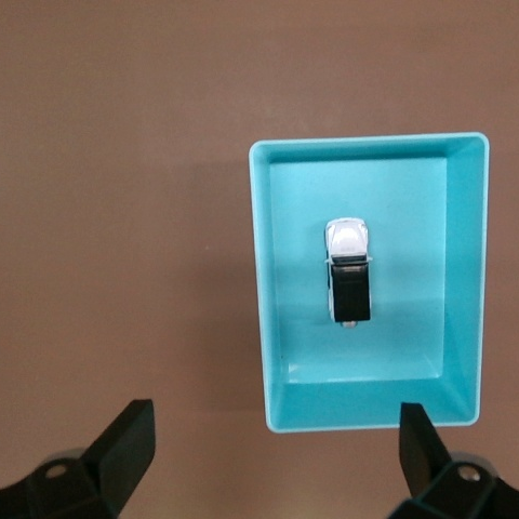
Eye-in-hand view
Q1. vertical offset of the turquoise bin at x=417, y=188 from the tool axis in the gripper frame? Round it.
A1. It's 11 cm up.

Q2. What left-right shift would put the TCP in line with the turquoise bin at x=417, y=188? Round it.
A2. 15 cm to the right, roughly.

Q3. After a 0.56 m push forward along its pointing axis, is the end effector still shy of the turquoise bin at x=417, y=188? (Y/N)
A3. N

